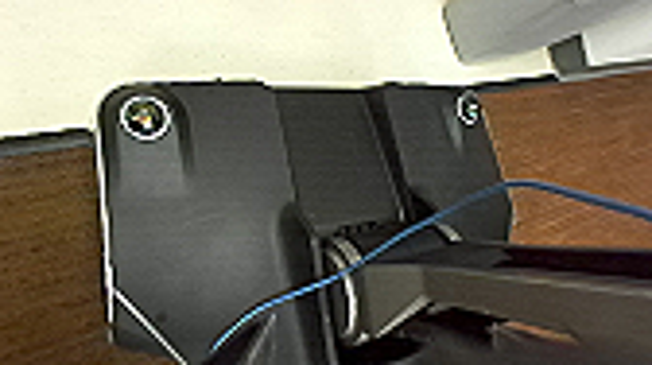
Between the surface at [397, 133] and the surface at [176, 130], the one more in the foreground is the surface at [176, 130].
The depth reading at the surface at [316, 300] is 42cm.
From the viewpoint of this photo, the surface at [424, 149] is 60cm away.
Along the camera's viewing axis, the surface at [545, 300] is 22cm out.
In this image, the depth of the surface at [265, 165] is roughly 48cm.
